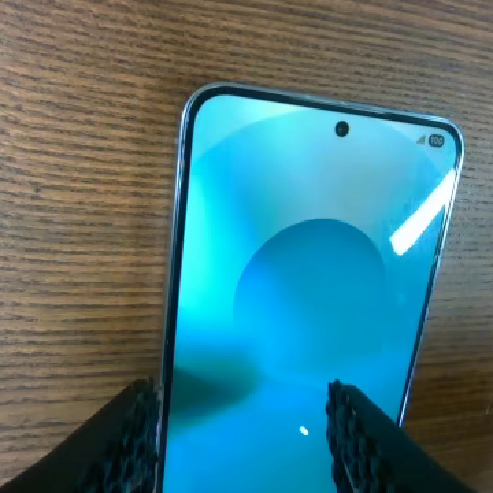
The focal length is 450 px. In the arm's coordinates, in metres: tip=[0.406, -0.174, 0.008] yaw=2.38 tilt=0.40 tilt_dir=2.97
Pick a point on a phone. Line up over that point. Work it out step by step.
Phone: at (318, 177)
Spot straight below the gripper: (230, 379)
Error right in the picture ≈ 0.020 m
Error up in the picture ≈ 0.047 m
Picture right, in the arm's axes = (cos(yaw), sin(yaw)) = (cos(2.38), sin(2.38)) = (-0.724, 0.690)
Picture up, in the arm's axes = (-sin(yaw), cos(yaw)) = (-0.690, -0.724)
Move = error right × picture right + error up × picture up = 0.020 × (-0.724, 0.690) + 0.047 × (-0.690, -0.724) = (-0.047, -0.020) m
Goal = tip + move = (0.406, -0.174) + (-0.047, -0.020) = (0.359, -0.194) m
Distance to move = √((-0.047)² + (-0.020)²) = 0.051 m
Lined up already (within 0.02 m)? 0.051 ≥ 0.02, so no
